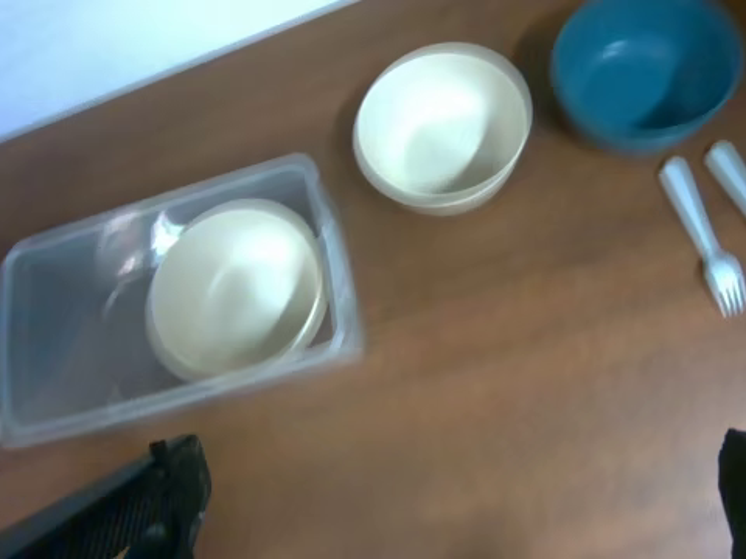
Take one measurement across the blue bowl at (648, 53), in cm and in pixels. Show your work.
Physical size ≈ 16.9 cm
Opposite edges: (550, 76), (740, 76)
Apparent size = 740 - 550 = 190 px
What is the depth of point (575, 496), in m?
0.437
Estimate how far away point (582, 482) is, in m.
0.440
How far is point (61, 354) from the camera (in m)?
0.501
